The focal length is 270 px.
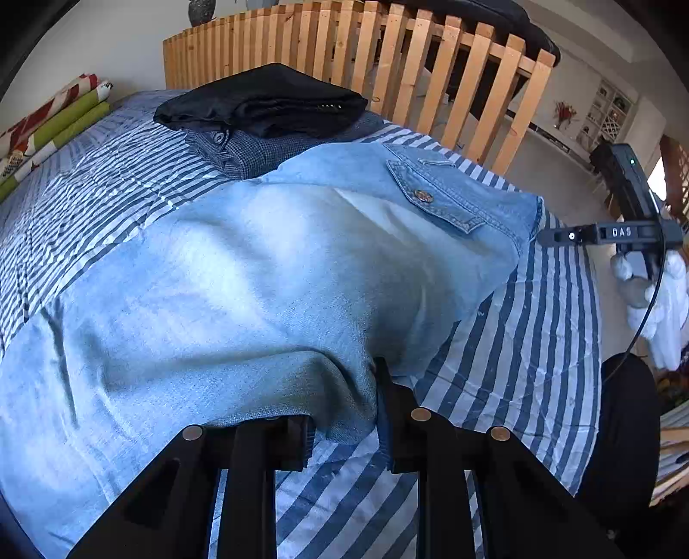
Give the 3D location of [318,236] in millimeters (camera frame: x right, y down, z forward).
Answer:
(-15, -31, 145)

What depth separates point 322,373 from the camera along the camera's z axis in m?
0.103

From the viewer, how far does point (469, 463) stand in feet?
0.201

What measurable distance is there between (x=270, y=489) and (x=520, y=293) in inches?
9.91

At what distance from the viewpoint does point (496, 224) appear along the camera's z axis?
0.227 meters

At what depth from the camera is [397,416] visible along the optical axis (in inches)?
3.04

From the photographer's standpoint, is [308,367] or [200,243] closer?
[308,367]

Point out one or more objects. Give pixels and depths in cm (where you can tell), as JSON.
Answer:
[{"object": "wooden slat rail", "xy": [430, 86]}, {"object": "light-blue jeans", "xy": [241, 275], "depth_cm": 14.4}, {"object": "striped bed", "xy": [538, 326], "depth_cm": 19.4}]

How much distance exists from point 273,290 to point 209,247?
0.069 m

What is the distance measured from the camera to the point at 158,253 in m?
0.174

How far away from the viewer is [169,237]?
0.178 metres

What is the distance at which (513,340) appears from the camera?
0.184 m

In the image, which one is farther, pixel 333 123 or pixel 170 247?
pixel 333 123

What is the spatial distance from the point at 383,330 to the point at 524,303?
0.565 ft

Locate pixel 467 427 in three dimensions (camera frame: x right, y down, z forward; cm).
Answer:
(7.9, 8.9, 14.4)

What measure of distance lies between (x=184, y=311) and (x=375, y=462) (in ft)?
0.484

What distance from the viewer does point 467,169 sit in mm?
342

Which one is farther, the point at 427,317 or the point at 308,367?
the point at 427,317
